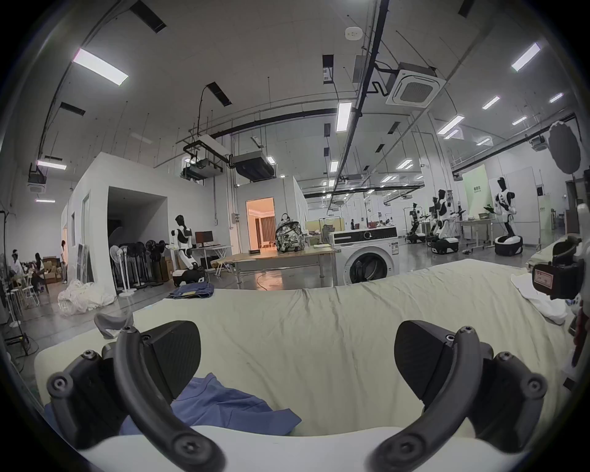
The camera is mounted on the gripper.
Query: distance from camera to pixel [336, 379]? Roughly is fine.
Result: About 28 centimetres.
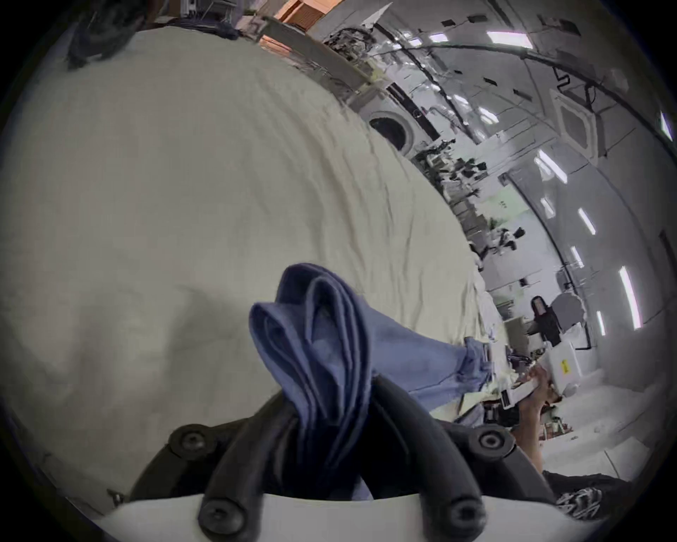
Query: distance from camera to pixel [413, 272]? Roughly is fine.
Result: About 40 centimetres.
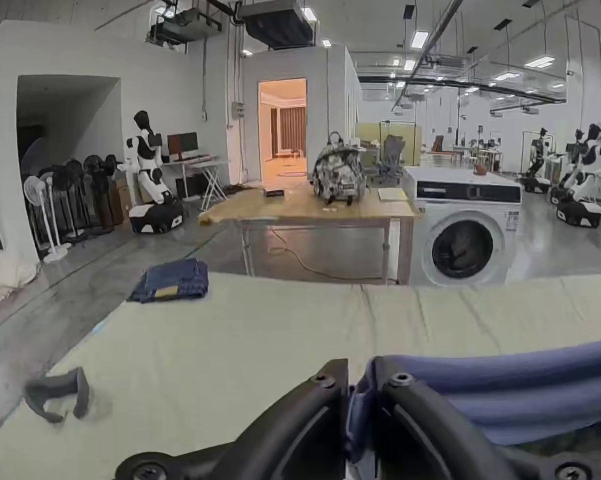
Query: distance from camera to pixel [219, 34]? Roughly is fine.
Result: About 491 centimetres.
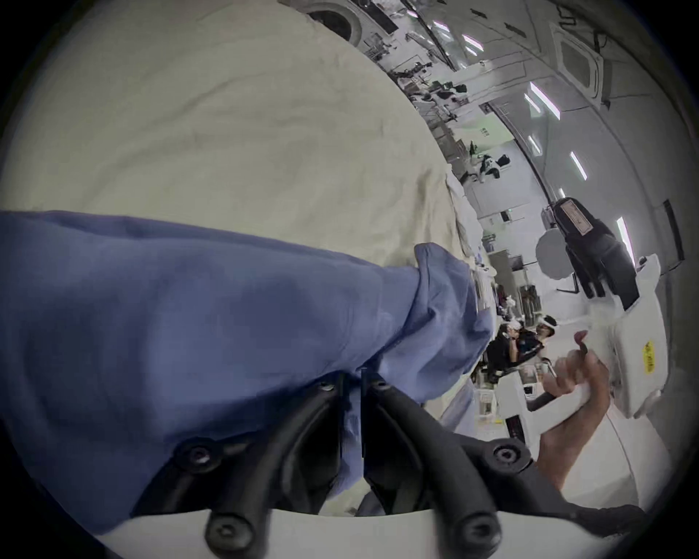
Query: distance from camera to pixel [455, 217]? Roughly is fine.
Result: About 45 centimetres.
